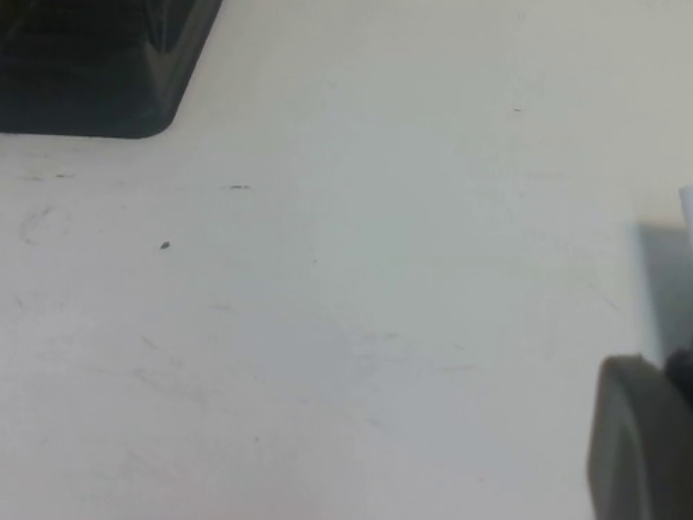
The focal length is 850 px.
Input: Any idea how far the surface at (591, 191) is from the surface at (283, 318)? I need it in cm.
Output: The distance from the surface at (591, 191) to the surface at (283, 318) is 14.8 centimeters.
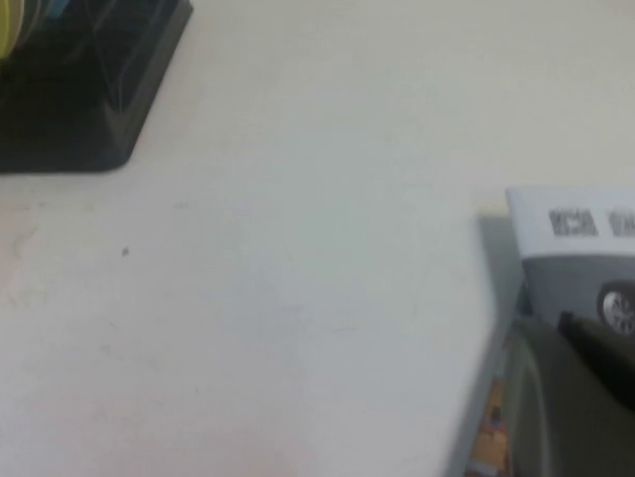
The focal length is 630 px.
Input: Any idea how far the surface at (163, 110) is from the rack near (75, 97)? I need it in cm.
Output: The distance from the surface at (163, 110) to the rack near (75, 97) is 8.4 centimeters.
